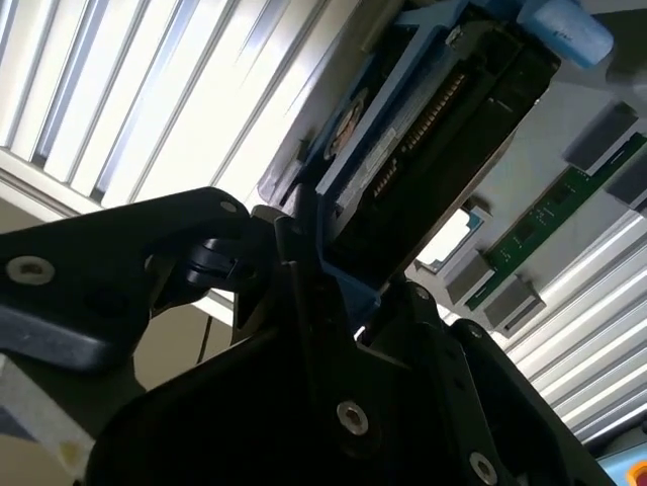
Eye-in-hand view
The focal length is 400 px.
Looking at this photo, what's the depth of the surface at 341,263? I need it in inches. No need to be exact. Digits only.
5
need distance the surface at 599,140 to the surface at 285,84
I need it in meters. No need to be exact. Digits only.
0.18
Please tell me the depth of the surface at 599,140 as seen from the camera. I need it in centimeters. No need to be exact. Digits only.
22
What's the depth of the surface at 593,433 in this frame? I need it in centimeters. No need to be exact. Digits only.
36
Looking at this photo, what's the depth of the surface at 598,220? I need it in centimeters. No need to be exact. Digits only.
26
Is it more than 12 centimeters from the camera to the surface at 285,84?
Yes.
